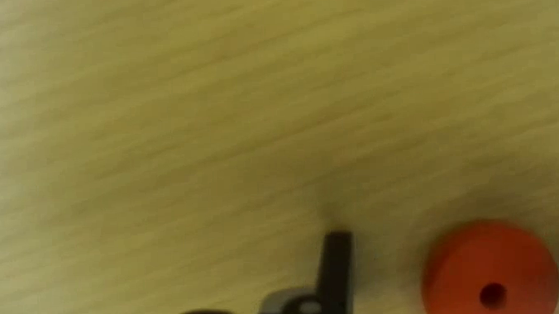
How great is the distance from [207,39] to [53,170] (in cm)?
5.0

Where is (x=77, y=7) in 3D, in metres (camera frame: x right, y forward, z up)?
(-0.044, 0.144, 0.033)

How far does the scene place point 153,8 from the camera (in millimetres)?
143

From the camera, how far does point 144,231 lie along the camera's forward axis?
0.523 ft

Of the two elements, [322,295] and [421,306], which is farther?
[421,306]

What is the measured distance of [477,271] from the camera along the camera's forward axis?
14.8 cm

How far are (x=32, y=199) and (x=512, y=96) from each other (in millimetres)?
120

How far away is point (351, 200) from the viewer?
0.505 feet

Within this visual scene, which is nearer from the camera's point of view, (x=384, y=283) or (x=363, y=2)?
(x=363, y=2)

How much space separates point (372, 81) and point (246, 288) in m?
0.064

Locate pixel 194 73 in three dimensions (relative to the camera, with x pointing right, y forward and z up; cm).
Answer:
(-1.9, 14.7, 1.9)

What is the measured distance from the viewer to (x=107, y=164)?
0.507 feet

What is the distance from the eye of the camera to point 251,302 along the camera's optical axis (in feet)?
0.537

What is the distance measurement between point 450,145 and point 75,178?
9.2 cm

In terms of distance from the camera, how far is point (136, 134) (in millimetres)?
152

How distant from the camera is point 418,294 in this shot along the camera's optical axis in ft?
0.528

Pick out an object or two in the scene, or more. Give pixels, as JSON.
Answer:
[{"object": "orange ring", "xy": [492, 287]}]
